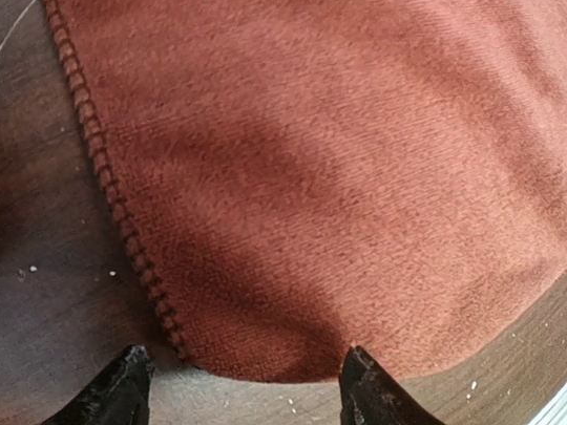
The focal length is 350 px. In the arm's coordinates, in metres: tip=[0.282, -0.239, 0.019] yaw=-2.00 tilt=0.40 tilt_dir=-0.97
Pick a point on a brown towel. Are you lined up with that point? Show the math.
Brown towel: at (320, 104)
Spot straight below the gripper: (238, 353)
Gap right in the image: about 0.025 m
Gap up in the image: about 0.076 m
Image right, in the arm's axes = (cos(yaw), sin(yaw)) = (cos(-2.00), sin(-2.00)) = (-0.416, -0.909)
Image up, in the arm's axes = (-sin(yaw), cos(yaw)) = (0.909, -0.416)
Move = gap right * image right + gap up * image up = 0.025 * (-0.416, -0.909) + 0.076 * (0.909, -0.416) = (0.059, -0.054) m
New position = tip + move = (0.282, -0.239) + (0.059, -0.054) = (0.341, -0.293) m
Distance to move = sqrt(0.059^2 + (-0.054)^2) = 0.080 m
Lined up (within 0.02 m)? 0.080 >= 0.02, so no
